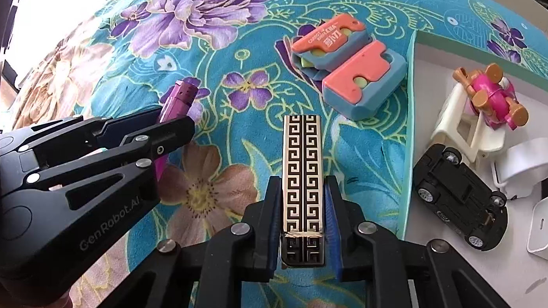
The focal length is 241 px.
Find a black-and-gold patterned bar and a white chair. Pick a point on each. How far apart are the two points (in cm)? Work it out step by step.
Black-and-gold patterned bar: at (302, 177), depth ≈ 11.3 cm
White chair: at (450, 118), depth ≈ 12.5 cm
Gap across the image ≈ 9.4 cm
Depth gap = 12.5 - 11.3 = 1.2 cm
Distance = √(gap across the image² + depth gap²) = √(9.4² + 1.2²) = 9.5 cm
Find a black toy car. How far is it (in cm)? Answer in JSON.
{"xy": [458, 193], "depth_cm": 10.5}
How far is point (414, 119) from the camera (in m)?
0.129
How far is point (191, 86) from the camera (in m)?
0.152
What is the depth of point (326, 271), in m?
0.113
